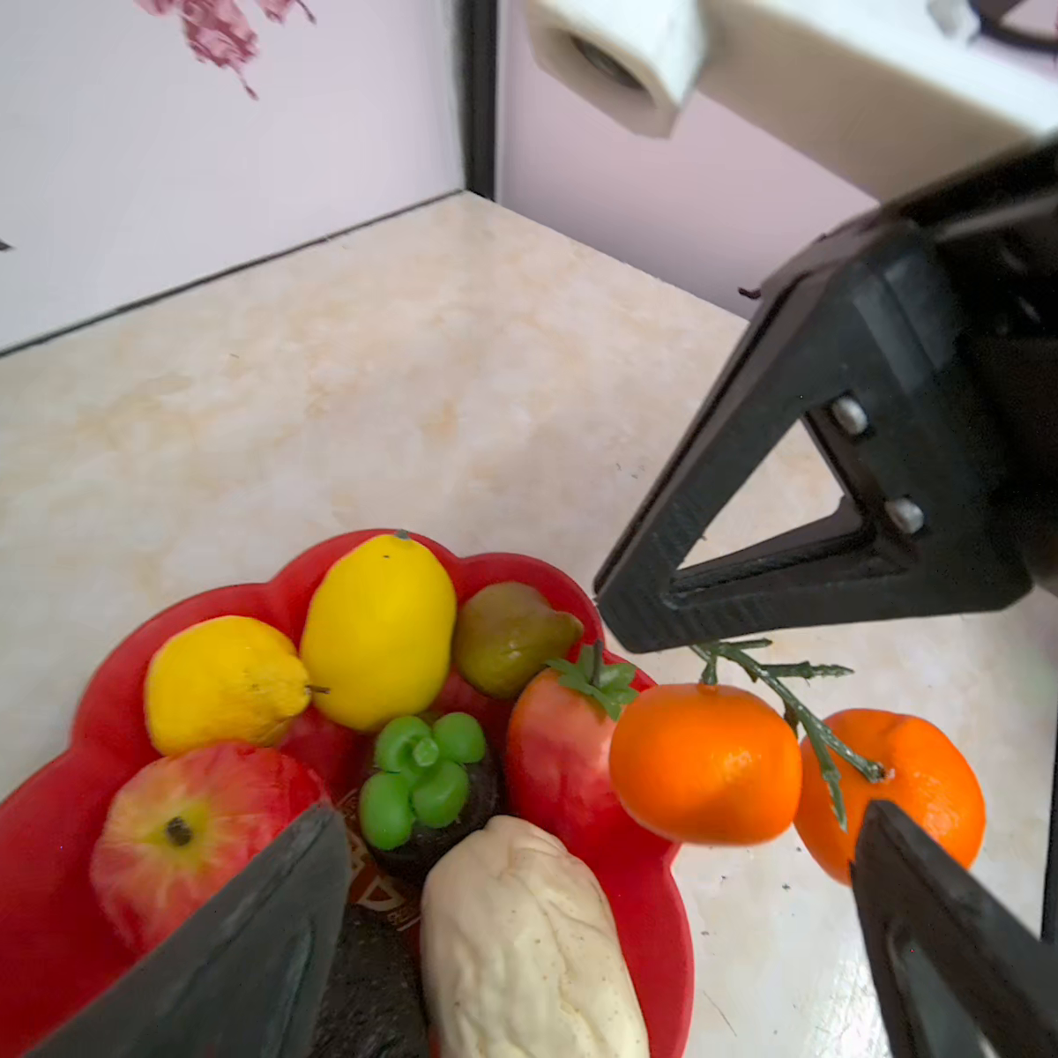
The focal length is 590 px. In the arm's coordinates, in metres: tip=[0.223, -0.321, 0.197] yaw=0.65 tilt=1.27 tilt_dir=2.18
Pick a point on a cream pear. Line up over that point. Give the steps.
Cream pear: pixel (525, 926)
Going straight down, the gripper lands at: (542, 988)
Offset right in the image ~ -0.006 m
Offset up in the image ~ 0.015 m
Image right, in the arm's axes = (cos(yaw), sin(yaw)) = (cos(0.65), sin(0.65)) = (0.796, 0.605)
Image up, in the arm's axes = (-sin(yaw), cos(yaw)) = (-0.605, 0.796)
Move = offset right * image right + offset up * image up = -0.006 * (0.796, 0.605) + 0.015 * (-0.605, 0.796) = (-0.014, 0.008) m
Goal = tip + move = (0.223, -0.321) + (-0.014, 0.008) = (0.209, -0.313) m
Distance to move = sqrt((-0.014)**2 + 0.008**2) = 0.016 m
Lined up before moving (within 0.02 m)? 0.016 < 0.02, so yes
